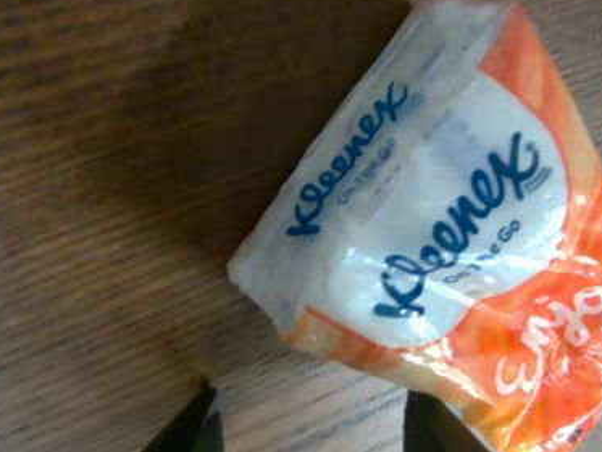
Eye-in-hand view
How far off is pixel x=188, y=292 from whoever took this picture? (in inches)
3.4 inches

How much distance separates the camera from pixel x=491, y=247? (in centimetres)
6.9 centimetres

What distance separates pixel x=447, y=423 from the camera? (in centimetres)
7.5 centimetres

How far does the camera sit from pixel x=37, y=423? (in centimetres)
8.6 centimetres

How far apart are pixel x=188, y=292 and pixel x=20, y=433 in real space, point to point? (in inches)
1.4 inches

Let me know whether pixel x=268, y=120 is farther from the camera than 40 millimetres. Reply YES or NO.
YES

